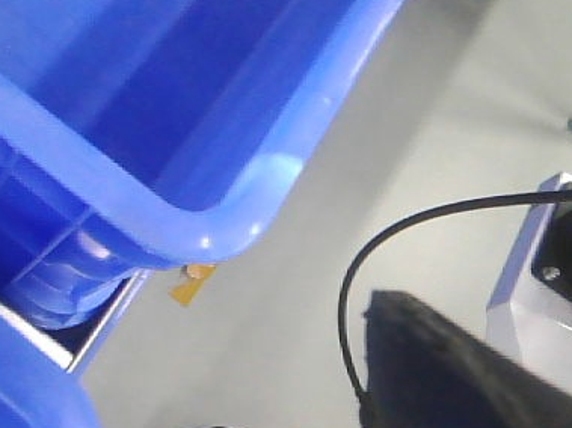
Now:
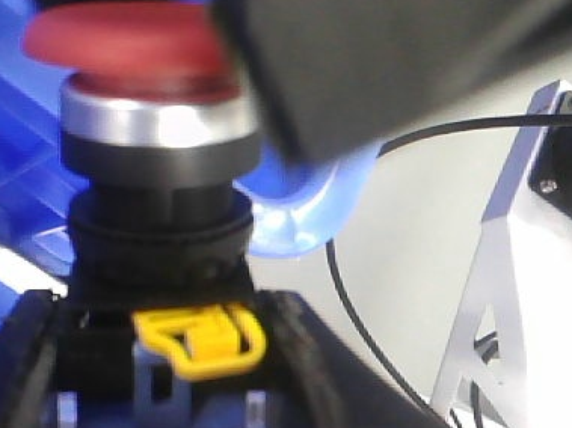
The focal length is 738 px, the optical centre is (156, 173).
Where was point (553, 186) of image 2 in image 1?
[555, 272]
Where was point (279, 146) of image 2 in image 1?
moved
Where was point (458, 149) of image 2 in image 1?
hidden
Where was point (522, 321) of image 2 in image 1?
hidden
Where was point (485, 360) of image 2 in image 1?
out of view
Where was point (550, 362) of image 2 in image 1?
out of view
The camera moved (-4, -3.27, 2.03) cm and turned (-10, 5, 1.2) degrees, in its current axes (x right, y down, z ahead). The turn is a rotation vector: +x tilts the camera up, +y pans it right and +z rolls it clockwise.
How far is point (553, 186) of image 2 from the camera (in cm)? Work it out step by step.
Same point in image 1: (555, 272)
Lens distortion: small
Corrected for the turn = (555, 272) rotated by (10, -5, -1.2) degrees = (473, 134)
Parallax in x = 473 − 553 = -80 px
Pixels from centre = 473 − 156 = 317 px
Depth = (focal length × move right − pixels from centre × move ahead) / parallax = (738 × (-4) − 317 × 2.03) / (-80) = (-2952 − 643.51) / (-80) = -3595.51 / (-80) = 44.9 cm
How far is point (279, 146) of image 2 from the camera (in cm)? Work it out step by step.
Same point in image 1: it moved, so can't triangulate
Estimated depth ≈ 7.9 cm
